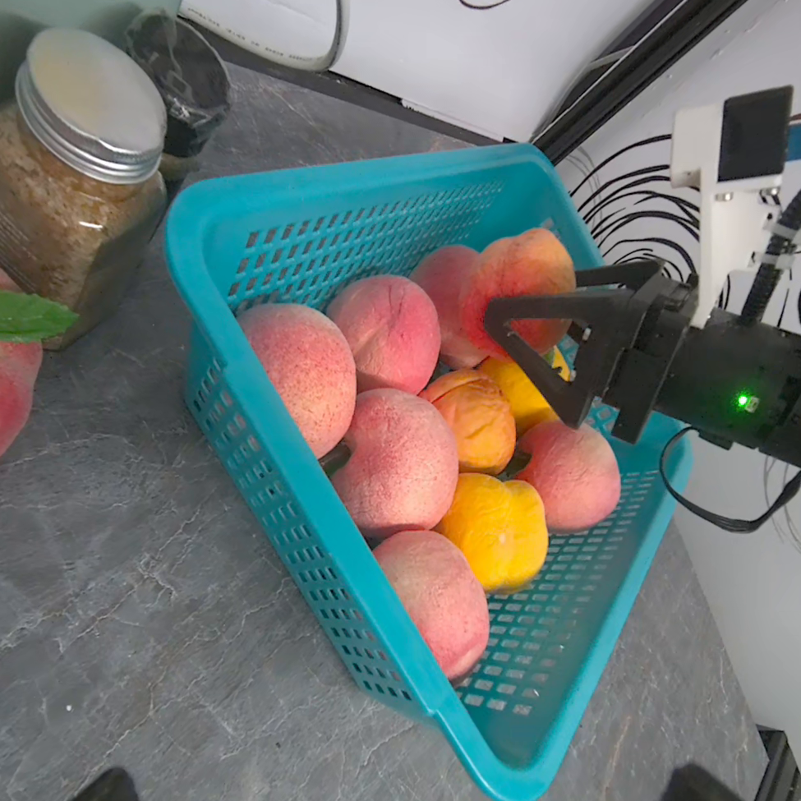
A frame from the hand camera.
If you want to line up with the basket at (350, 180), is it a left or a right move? Left
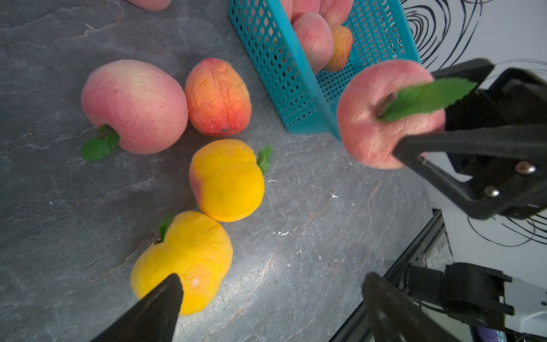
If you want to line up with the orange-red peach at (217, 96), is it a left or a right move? Left
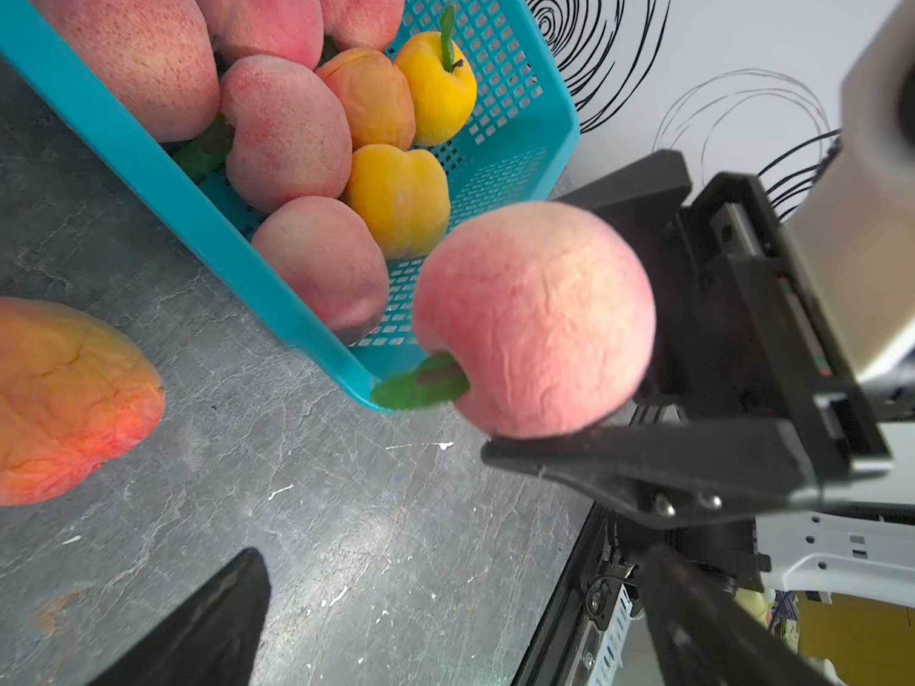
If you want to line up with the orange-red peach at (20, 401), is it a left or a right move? Left
